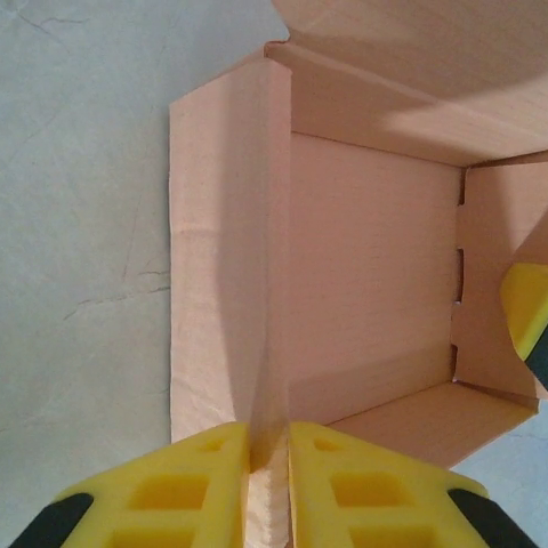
forward distance from the gripper tips along the tool axis to the box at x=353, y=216: 3.4 inches.
alignment offset from the tool axis to the box: Right by 1.2 inches, up by 0.8 inches.
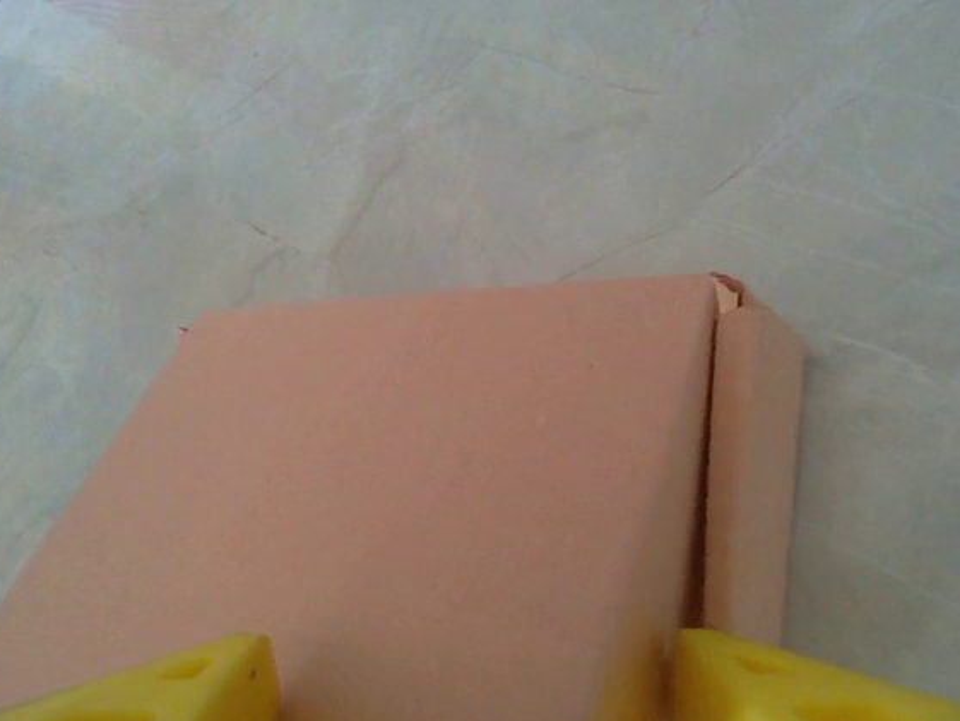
forward distance from the gripper tips along the tool axis to the paper box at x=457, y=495: 0.8 inches.
alignment offset from the tool axis to the paper box: Left by 0.1 inches, up by 0.6 inches.
